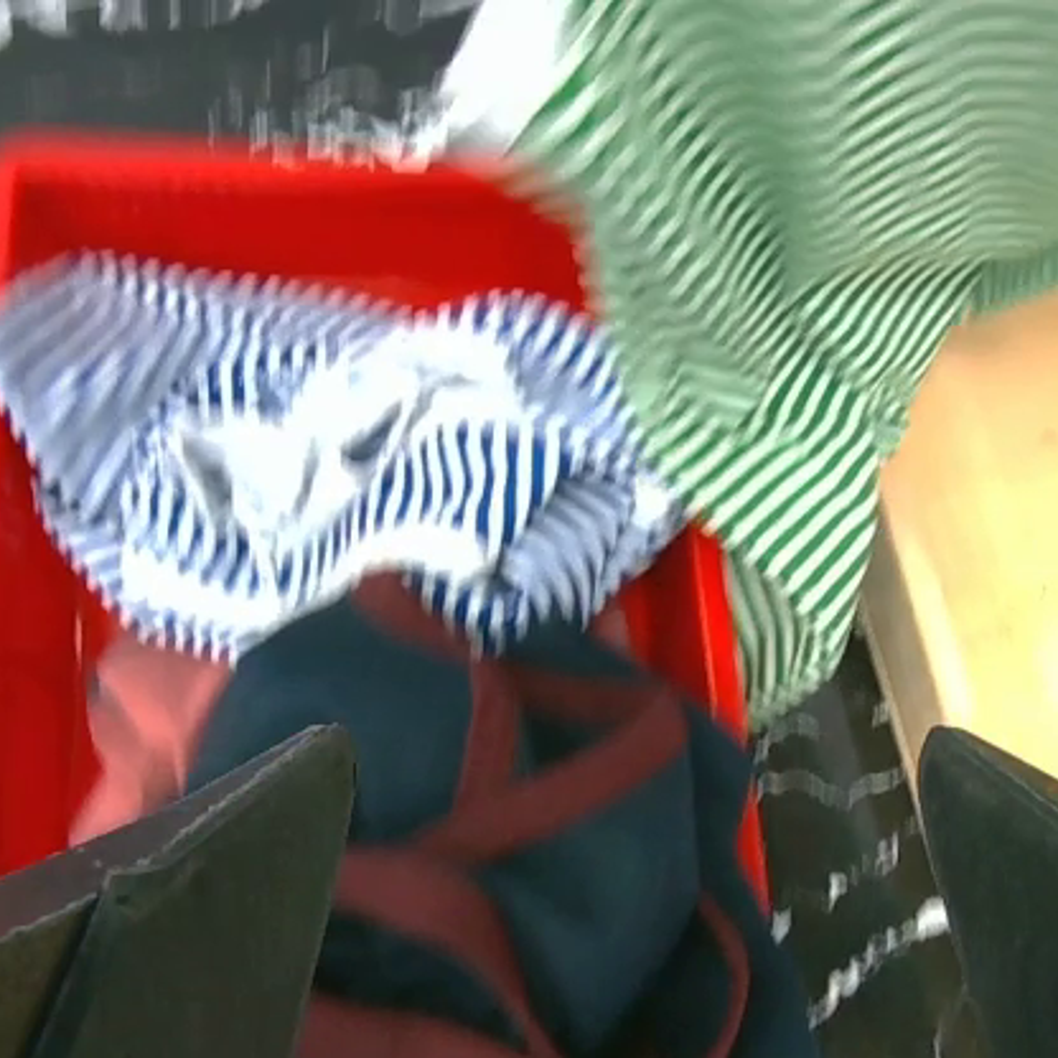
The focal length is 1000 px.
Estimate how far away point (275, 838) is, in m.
0.118
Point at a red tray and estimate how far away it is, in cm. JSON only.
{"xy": [423, 240], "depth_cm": 47.7}
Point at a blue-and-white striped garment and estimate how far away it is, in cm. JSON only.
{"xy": [247, 443], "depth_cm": 36.7}
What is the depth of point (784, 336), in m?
0.358
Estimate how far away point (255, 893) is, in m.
0.111
